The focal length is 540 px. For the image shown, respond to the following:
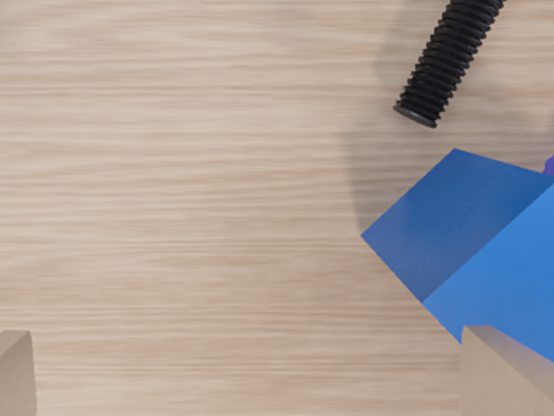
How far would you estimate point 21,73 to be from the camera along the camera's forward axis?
17.8cm

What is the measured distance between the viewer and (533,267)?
146 millimetres

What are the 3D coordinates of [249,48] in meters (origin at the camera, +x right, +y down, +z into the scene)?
(-0.009, -0.056, 0.184)

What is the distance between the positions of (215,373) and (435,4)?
15.7cm

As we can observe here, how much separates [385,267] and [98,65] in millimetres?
128

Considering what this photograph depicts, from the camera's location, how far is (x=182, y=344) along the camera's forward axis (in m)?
0.207

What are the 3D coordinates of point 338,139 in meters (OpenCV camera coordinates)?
(0.022, -0.025, 0.195)

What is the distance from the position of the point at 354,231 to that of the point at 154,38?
10.0 centimetres

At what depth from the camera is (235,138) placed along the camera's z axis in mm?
191

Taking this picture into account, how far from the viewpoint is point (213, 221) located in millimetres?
197

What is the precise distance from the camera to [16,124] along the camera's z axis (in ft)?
0.597

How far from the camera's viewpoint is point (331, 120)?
7.62 inches

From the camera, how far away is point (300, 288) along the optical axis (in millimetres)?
207
